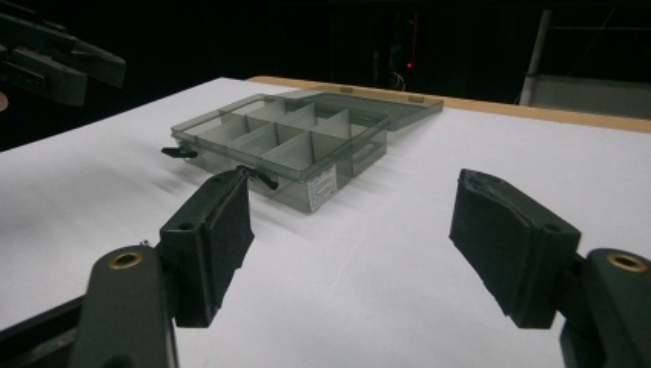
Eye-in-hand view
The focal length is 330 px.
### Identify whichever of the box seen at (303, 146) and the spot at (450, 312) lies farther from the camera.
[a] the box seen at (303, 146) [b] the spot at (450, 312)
a

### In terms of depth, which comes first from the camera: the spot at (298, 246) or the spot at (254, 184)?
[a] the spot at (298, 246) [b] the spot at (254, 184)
a

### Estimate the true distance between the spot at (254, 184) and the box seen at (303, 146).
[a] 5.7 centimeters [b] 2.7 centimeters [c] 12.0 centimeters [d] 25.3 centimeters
a

